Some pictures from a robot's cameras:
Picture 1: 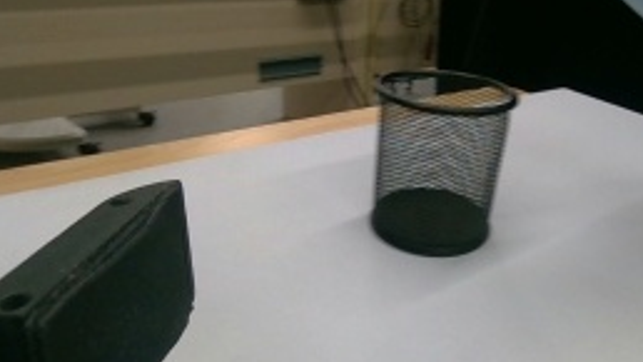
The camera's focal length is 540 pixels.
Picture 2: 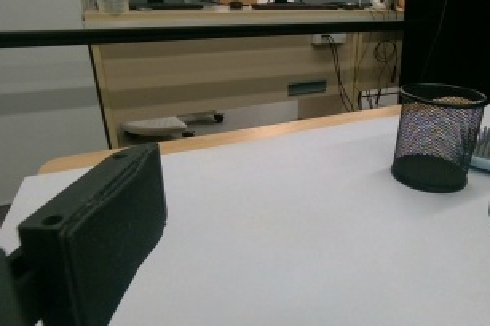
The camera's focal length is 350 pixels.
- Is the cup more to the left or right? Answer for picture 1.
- Right.
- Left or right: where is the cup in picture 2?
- Right.
